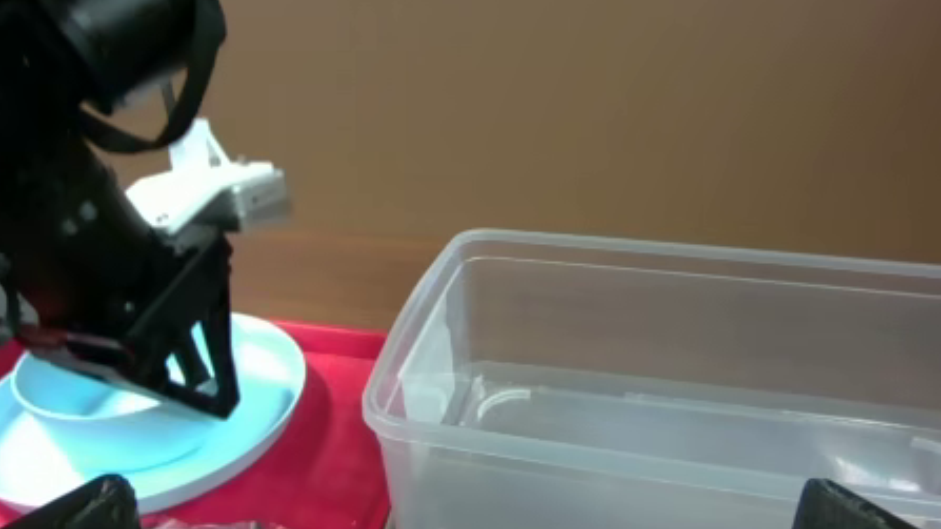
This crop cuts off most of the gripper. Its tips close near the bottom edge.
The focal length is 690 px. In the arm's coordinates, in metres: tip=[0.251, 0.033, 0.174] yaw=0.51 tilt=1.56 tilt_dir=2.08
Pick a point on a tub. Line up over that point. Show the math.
Tub: at (643, 494)
Spot straight below the gripper: below the image
Error right in the image ≈ 0.061 m
Error up in the image ≈ 0.109 m
Image right, in the arm's axes = (cos(yaw), sin(yaw)) = (cos(0.51), sin(0.51)) = (0.873, 0.488)
Image up, in the arm's axes = (-sin(yaw), cos(yaw)) = (-0.488, 0.873)
Move = error right × image right + error up × image up = 0.061 × (0.873, 0.488) + 0.109 × (-0.488, 0.873) = (0.000, 0.125) m
New position = tip + move = (0.251, 0.033) + (0.000, 0.125) = (0.251, 0.158) m
Distance to move = √(0.000² + 0.125²) = 0.125 m
Lined up already (within 0.02 m)? 0.125 ≥ 0.02, so no
